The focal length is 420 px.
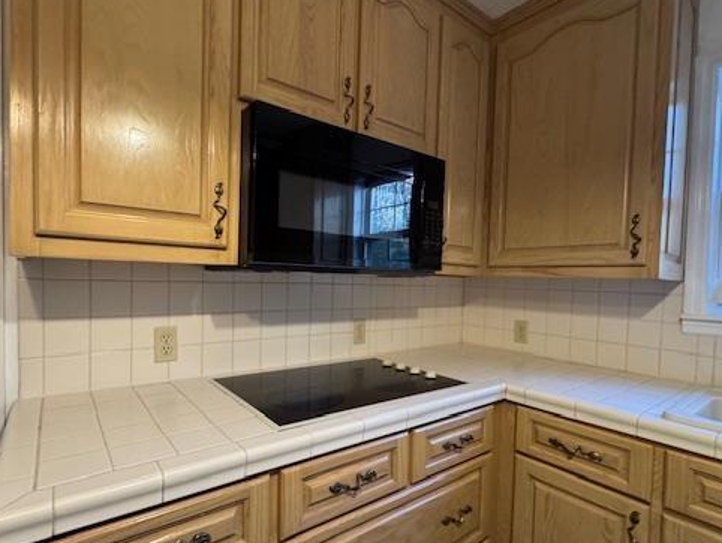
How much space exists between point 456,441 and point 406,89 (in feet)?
3.84

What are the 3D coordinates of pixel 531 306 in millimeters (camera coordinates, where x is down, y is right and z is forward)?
(171, 792, 1999)

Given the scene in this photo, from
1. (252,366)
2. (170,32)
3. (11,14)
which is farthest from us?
(252,366)

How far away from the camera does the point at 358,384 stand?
134 cm

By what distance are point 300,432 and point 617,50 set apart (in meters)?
1.57

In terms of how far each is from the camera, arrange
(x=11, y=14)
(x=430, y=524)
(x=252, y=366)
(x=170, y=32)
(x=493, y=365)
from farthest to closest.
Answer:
1. (x=493, y=365)
2. (x=252, y=366)
3. (x=430, y=524)
4. (x=170, y=32)
5. (x=11, y=14)

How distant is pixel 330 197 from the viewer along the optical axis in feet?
3.96

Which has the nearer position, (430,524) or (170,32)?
(170,32)

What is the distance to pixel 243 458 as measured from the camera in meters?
0.79

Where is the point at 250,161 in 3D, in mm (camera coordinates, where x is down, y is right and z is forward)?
(-275, -281, 1062)

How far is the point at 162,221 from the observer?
3.19 ft

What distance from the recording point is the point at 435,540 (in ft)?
4.02

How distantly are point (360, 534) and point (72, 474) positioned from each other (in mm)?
674

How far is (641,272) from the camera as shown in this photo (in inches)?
54.7

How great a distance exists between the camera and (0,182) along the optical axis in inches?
39.8

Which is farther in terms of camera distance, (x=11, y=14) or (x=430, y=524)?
(x=430, y=524)

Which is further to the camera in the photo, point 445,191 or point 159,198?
point 445,191

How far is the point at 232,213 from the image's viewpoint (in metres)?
1.08

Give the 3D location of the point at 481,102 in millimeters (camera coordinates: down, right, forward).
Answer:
(-687, 490, 1790)

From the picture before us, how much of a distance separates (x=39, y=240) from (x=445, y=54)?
4.79ft

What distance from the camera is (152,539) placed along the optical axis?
27.3 inches

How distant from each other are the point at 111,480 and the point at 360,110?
1163mm

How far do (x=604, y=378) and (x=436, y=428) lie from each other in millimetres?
754
